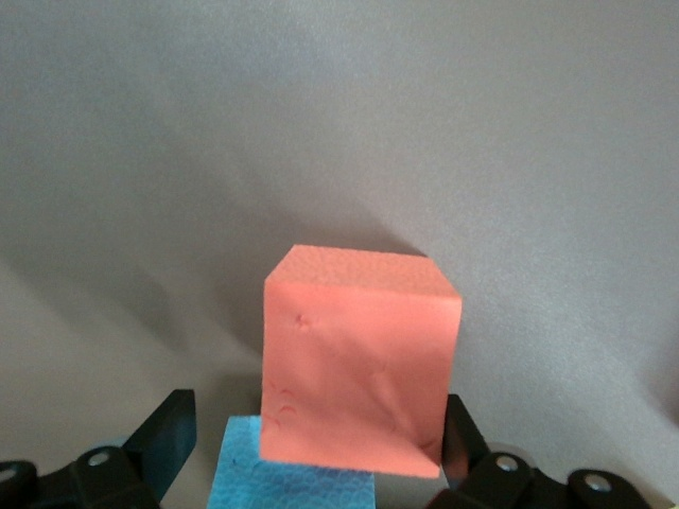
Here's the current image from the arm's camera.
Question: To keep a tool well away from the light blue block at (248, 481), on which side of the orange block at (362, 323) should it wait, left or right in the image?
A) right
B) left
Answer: A) right

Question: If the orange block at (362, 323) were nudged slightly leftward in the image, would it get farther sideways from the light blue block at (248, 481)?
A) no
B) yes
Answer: A) no

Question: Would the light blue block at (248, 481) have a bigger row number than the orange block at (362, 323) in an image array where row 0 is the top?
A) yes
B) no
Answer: A) yes

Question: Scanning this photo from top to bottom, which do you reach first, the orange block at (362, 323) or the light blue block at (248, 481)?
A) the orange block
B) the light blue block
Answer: A) the orange block

